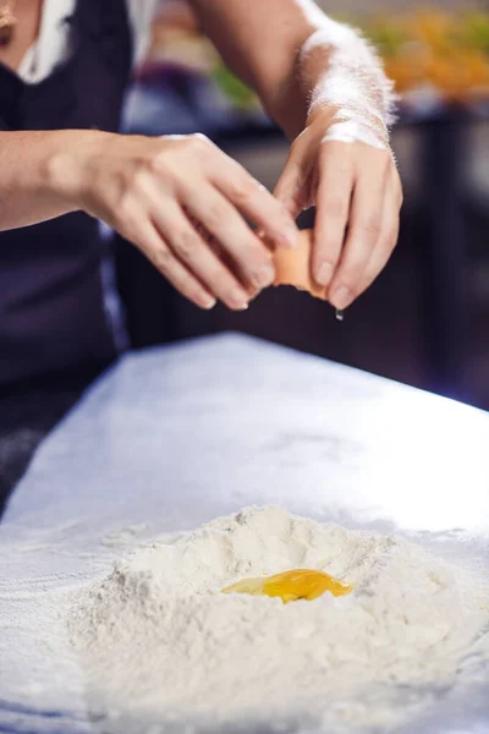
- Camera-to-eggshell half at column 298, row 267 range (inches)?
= 33.0
